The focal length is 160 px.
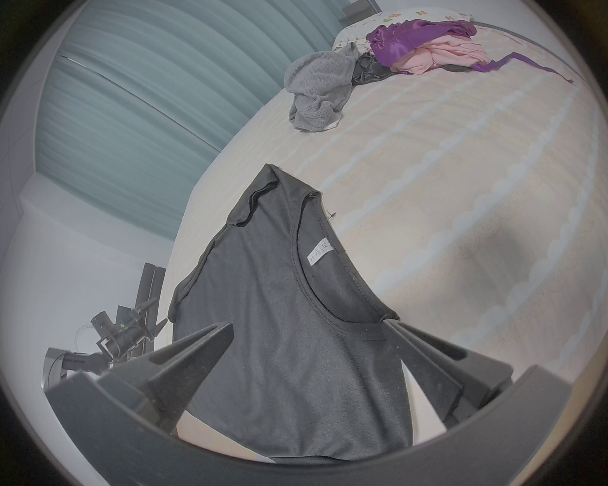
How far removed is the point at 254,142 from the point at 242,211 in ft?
1.292

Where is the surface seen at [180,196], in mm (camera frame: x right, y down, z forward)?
(-1425, -546, 1578)

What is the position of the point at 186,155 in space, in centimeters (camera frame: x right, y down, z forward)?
(-112.6, -84.3, 124.6)

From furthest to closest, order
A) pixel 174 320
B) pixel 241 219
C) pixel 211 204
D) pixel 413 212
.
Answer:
pixel 211 204 → pixel 174 320 → pixel 241 219 → pixel 413 212

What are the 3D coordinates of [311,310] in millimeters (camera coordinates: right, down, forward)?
(9, 72, 167)

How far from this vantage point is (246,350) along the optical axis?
7.83 inches

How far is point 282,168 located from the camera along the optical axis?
12.38 inches

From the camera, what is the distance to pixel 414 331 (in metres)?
0.067

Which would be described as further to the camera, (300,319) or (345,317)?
(300,319)

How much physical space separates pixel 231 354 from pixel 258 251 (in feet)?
0.569

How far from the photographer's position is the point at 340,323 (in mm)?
141

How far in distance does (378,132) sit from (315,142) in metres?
0.123

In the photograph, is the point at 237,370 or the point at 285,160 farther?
the point at 285,160

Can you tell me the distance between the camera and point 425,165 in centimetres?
14.2

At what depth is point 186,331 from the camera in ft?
1.129

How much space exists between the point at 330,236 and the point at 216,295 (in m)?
0.261

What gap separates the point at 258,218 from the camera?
0.292m

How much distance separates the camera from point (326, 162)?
240 millimetres

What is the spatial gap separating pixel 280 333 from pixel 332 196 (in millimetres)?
184

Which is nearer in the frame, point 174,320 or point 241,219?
point 241,219

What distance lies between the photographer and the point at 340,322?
5.59 inches

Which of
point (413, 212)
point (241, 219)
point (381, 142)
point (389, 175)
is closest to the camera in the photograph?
point (413, 212)

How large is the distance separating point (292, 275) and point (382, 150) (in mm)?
199
